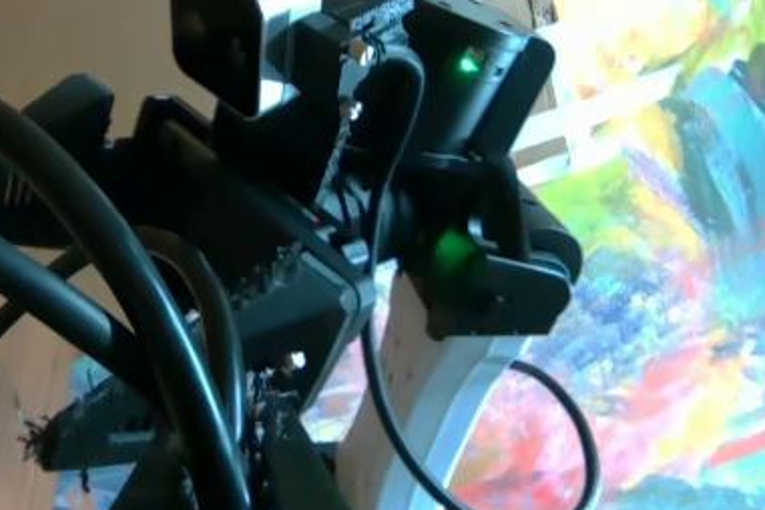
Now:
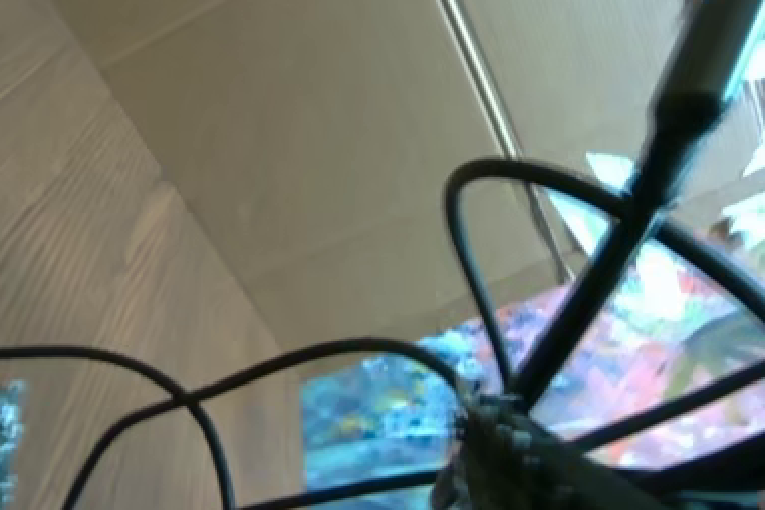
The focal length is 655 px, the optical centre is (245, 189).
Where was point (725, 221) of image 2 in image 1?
hidden
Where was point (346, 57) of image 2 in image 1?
[109, 31]
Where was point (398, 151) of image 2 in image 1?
hidden
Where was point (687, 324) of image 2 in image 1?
hidden
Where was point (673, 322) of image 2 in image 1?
hidden
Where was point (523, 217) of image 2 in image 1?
hidden
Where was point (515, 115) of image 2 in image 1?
hidden
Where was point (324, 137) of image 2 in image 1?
hidden
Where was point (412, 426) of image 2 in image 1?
hidden
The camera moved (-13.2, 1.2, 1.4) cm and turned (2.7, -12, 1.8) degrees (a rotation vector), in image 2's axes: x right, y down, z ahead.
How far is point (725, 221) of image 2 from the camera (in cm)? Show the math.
In image 1: hidden, so can't triangulate
Estimated depth ≈ 93.0 cm
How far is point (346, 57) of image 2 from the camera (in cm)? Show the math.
In image 1: (109, 31)
Lens distortion: small
Corrected for the turn = (109, 31) rotated by (-2.7, 12, -1.8) degrees = (244, 69)
Disparity in x = 244 - 346 = -102 px
Pixels from centre = 244 - 245 = -1 px
Depth = (focal length × move right - pixels from centre × move ahead) / disparity = (655 × (-13.2) - (-1) × 1.4) / (-102) = (-8646 - (-1.4)) / (-102) = -8644.6 / (-102) = 84.8 cm
